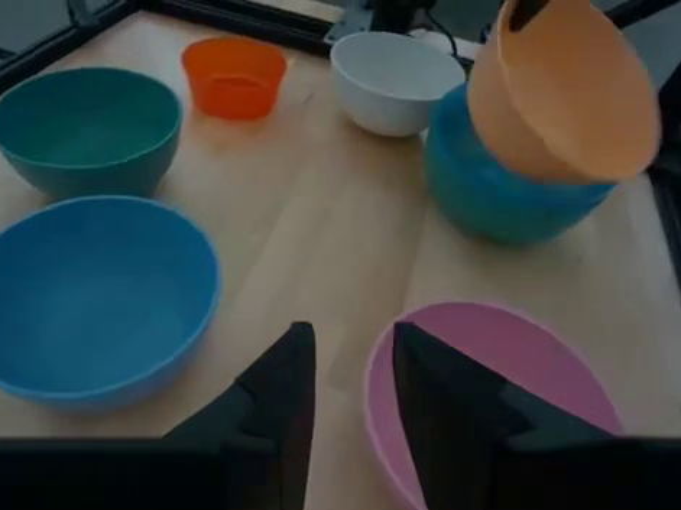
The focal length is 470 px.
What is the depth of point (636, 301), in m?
0.432
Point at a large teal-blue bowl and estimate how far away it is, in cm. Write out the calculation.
Position in the image: (493, 195)
Opposite edges: (427, 130), (567, 227)
Size in pixels = sqrt((567 - 427)^2 + (227 - 130)^2) = 170 px
Physical size ≈ 15.2 cm
Depth = focal length * physical size / size in pixels = 470 * 15.2 / 170 = 42.0 cm
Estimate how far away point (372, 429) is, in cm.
24.6
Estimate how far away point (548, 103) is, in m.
0.403
